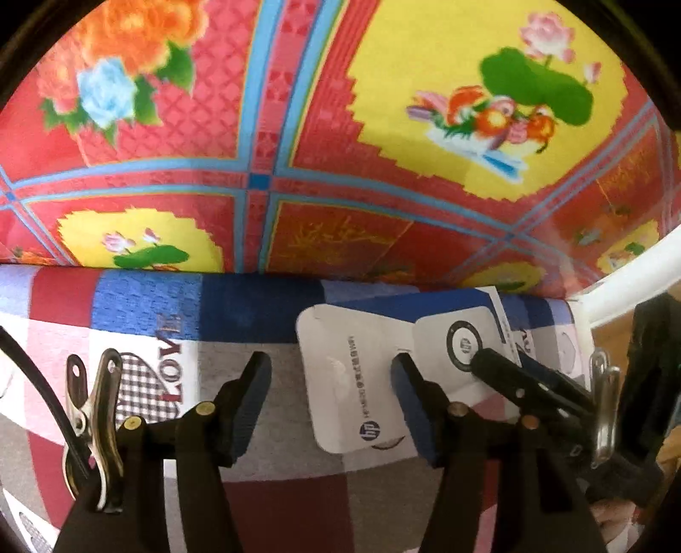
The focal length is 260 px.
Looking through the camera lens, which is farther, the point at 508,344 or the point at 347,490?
the point at 508,344

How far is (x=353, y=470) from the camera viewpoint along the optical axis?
12.5 cm

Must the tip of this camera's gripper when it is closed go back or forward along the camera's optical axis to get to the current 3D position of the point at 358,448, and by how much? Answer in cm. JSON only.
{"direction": "back", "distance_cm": 2.3}

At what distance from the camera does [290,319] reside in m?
0.150

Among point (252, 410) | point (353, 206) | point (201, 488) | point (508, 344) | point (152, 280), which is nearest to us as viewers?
point (201, 488)

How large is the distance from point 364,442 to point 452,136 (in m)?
0.133

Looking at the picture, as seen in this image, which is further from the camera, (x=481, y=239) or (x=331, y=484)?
(x=481, y=239)

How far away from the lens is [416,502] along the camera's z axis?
124 mm

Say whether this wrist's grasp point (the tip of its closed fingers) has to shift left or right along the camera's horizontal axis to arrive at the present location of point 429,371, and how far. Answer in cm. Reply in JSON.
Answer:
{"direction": "right", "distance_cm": 5.2}

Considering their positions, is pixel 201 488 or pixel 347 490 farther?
pixel 347 490

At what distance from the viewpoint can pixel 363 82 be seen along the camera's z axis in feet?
0.188

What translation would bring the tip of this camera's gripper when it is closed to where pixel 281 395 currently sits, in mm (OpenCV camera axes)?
(-27, 22, 1)

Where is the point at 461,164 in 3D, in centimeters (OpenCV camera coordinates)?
(5.2, -5.0, 8.7)

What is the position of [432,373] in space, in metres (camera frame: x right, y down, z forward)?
(0.054, 0.045, 0.128)

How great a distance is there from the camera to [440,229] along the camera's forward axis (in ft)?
0.422

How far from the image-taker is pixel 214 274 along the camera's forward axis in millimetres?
146

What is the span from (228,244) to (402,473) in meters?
0.170

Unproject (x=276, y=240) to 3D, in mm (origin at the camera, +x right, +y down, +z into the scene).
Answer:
(-28, -25, 129)

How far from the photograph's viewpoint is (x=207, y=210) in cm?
10.2

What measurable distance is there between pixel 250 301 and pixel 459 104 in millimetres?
140

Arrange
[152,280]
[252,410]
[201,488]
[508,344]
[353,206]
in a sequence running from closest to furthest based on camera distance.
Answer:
[201,488]
[252,410]
[353,206]
[152,280]
[508,344]

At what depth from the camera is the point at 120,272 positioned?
0.125m

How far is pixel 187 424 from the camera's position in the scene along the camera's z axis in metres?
0.065

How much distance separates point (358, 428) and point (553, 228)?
17.3cm

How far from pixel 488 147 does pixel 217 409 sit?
136mm

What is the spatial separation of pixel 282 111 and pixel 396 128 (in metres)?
0.037

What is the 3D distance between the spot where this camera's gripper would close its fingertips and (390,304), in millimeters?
42
